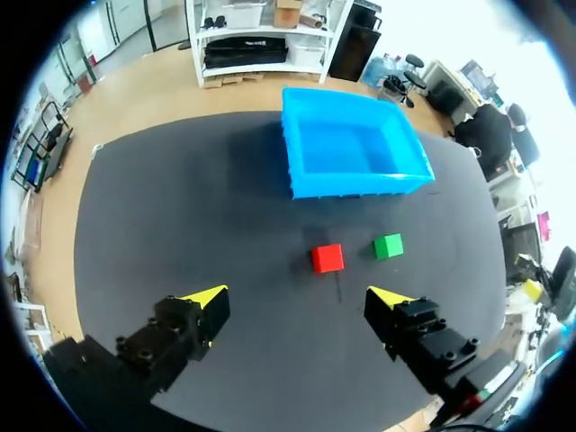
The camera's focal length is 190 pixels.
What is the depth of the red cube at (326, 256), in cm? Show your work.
True size ≈ 3.1 cm
Edges: (325, 246), (329, 272)
Size in the image = √((329 - 325)² + (272 - 246)²) = 26 px
Distance = focal length × true size / size in the image = 190 × 3.1 / 26 = 22.7 cm
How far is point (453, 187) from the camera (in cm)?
34.6
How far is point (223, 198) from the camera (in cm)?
24.9
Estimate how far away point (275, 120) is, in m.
0.304
